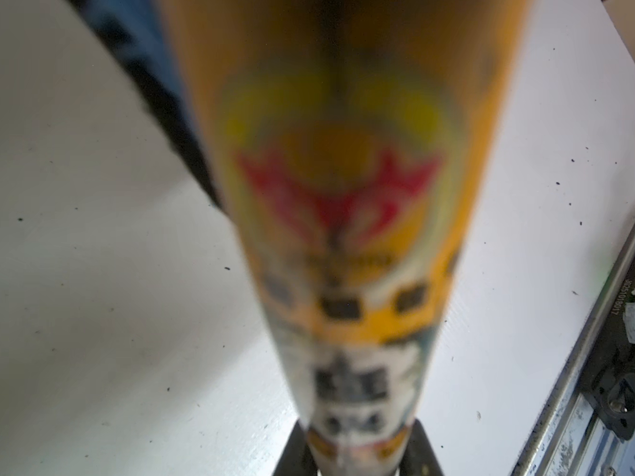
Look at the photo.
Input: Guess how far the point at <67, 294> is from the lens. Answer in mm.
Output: about 160 mm
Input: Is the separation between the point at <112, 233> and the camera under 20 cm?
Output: yes
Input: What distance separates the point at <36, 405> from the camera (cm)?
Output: about 15 cm
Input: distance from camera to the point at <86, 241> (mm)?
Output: about 165 mm
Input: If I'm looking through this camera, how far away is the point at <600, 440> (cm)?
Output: about 24 cm
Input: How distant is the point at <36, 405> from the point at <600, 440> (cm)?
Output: about 38 cm
